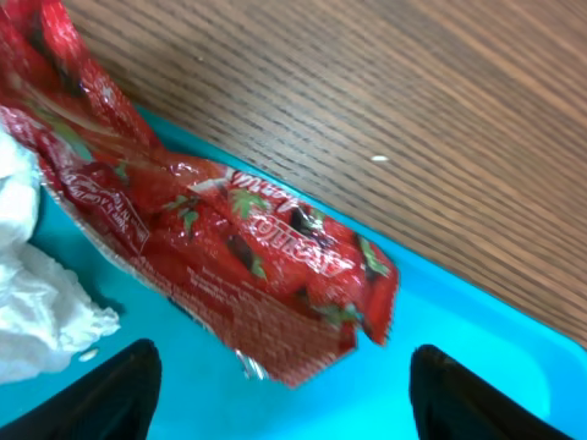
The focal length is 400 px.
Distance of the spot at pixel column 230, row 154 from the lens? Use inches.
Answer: Approx. 5.2 inches.
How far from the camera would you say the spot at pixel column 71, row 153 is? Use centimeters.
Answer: Approx. 9.2 centimeters.
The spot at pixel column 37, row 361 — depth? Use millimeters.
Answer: Approx. 113 millimeters.
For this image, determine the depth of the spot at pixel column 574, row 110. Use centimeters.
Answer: Approx. 17.5 centimeters.
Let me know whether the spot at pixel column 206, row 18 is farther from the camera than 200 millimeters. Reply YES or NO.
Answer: NO.
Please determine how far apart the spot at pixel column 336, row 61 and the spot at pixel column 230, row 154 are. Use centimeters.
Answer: Approx. 5.5 centimeters.
